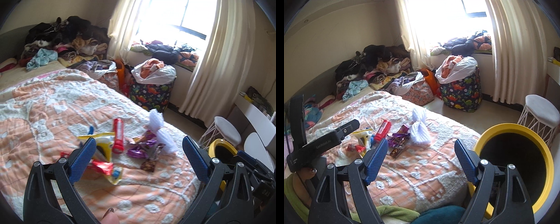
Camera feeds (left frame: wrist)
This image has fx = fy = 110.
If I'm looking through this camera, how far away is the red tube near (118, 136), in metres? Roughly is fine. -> About 0.24 m
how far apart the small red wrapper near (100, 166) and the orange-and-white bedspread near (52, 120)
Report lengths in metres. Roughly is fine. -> About 0.21 m
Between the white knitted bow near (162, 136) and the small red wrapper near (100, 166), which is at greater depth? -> The white knitted bow
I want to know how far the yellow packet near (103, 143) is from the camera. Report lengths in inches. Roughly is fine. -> About 7 in
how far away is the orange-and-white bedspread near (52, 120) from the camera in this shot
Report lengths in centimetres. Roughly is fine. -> About 23 cm
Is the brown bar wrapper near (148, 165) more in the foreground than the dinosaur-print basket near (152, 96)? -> Yes
